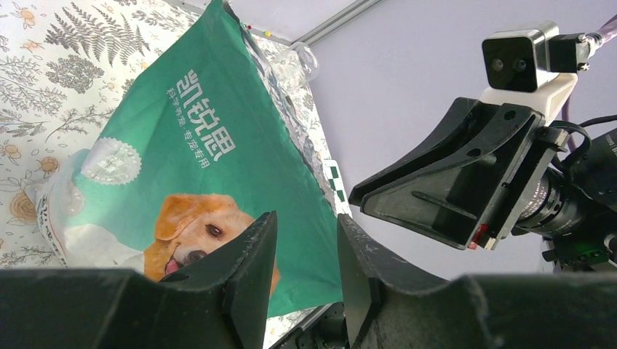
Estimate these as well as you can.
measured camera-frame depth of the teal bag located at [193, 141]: 22.7 centimeters.
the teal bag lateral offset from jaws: Left by 8.2 centimeters.
